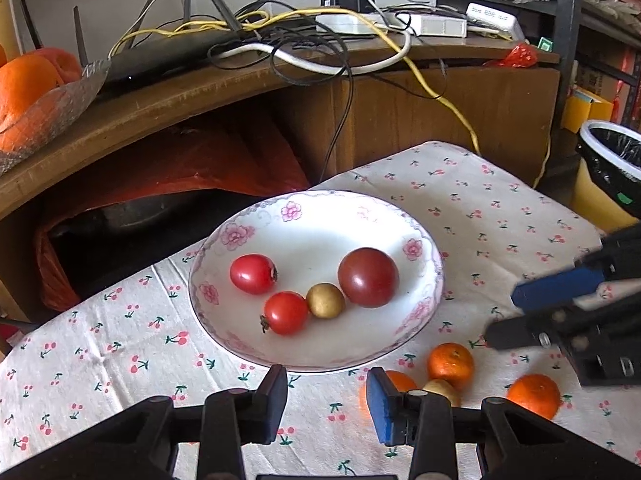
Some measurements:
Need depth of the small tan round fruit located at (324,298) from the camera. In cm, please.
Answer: Looks like 23.9 cm.
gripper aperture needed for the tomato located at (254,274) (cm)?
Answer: It's about 3.5 cm across.
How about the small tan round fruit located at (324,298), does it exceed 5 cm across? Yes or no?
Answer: no
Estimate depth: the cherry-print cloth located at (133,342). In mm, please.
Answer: I'd estimate 246 mm.
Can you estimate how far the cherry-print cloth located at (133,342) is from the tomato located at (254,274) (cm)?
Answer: Around 10.9 cm, point to point.
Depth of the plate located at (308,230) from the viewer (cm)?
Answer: Estimated at 31.2 cm.
